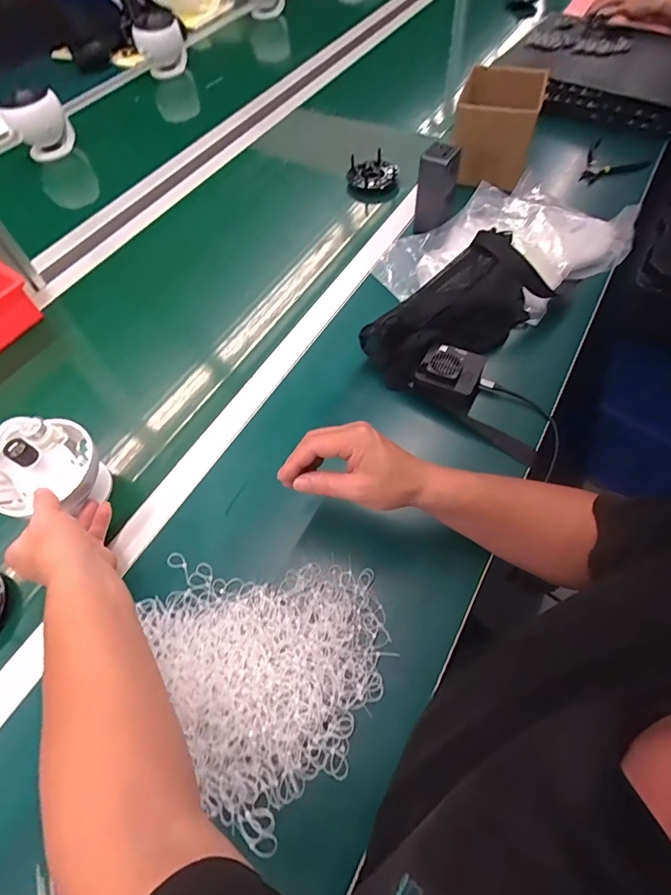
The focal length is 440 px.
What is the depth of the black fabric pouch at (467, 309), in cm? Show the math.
Edge pixels: (382, 379), (525, 258)
Real size ≈ 26.2 cm
Size in the image = sqrt((525 - 382)^2 + (379 - 258)^2) = 187 px
Distance = focal length * real size / size in the image = 440 * 26.2 / 187 = 61.6 cm
